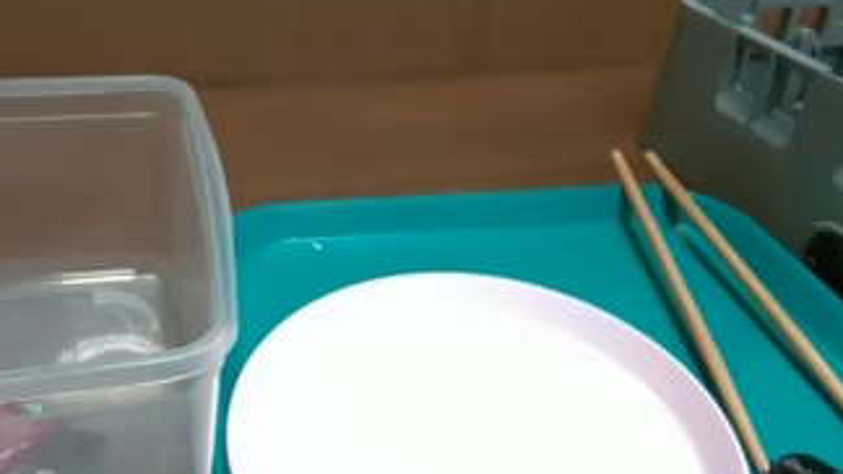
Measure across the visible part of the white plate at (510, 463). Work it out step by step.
Real size ~ 18.6 cm
Opposite edges: (230, 463), (742, 463)
Size in pixels = 742 - 230 = 512 px
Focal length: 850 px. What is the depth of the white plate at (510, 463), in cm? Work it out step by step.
Depth = focal length * real size / size in pixels = 850 * 18.6 / 512 = 30.9 cm
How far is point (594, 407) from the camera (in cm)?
34.2
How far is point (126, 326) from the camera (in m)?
0.373
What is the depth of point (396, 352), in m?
0.359
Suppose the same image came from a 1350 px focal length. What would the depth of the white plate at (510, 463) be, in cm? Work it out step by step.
Depth = focal length * real size / size in pixels = 1350 * 18.6 / 512 = 49.0 cm
